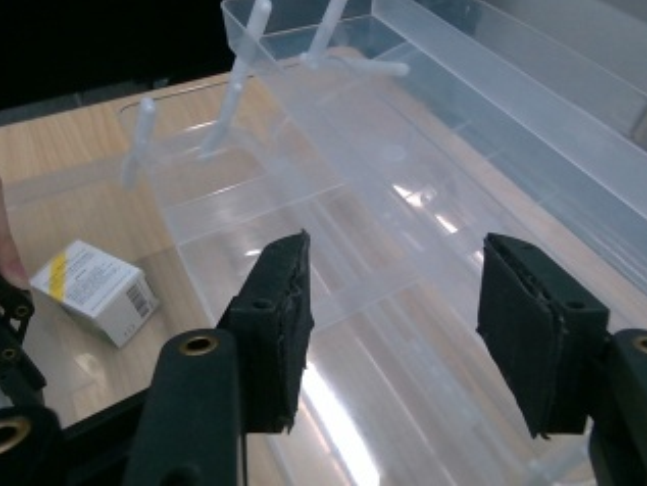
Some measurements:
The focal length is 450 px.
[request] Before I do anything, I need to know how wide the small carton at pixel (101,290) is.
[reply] Approx. 4.5 cm
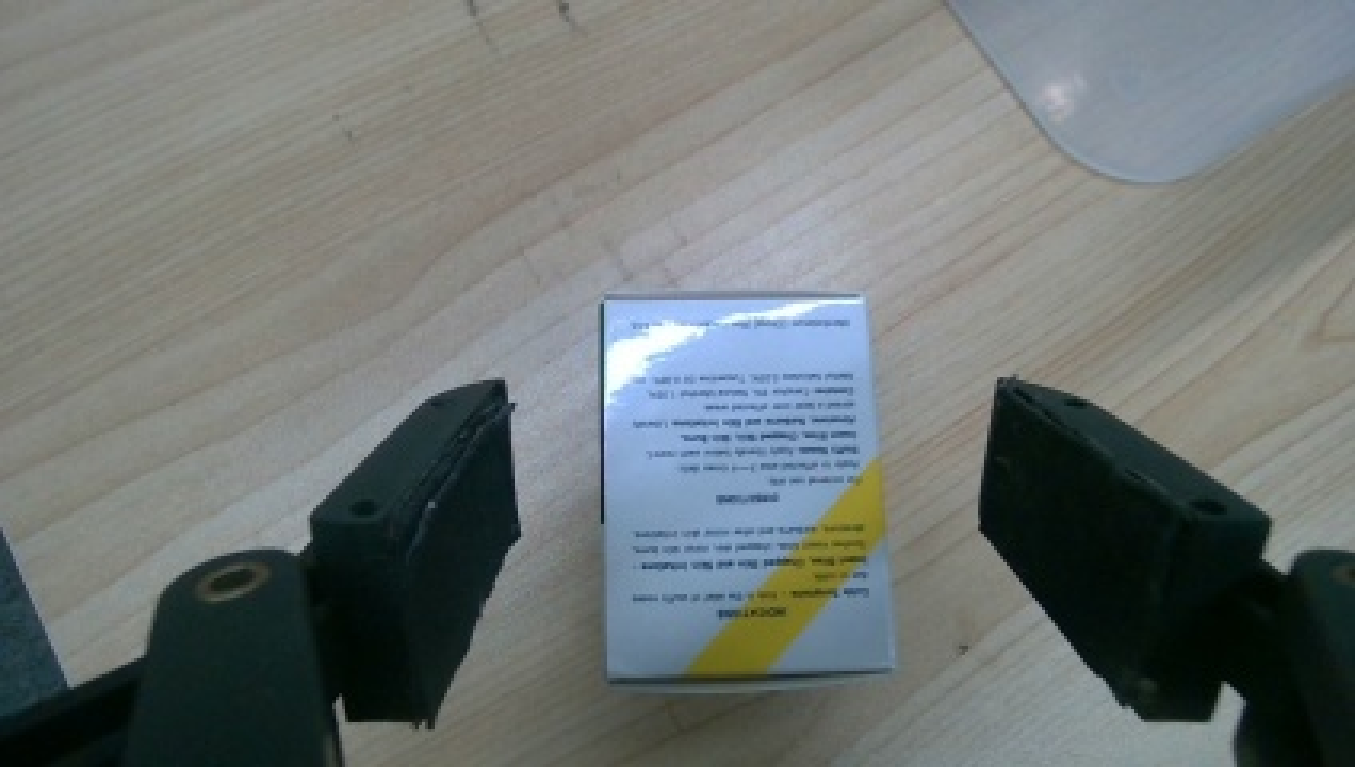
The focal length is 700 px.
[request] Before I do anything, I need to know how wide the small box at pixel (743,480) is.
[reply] Approx. 4.5 cm
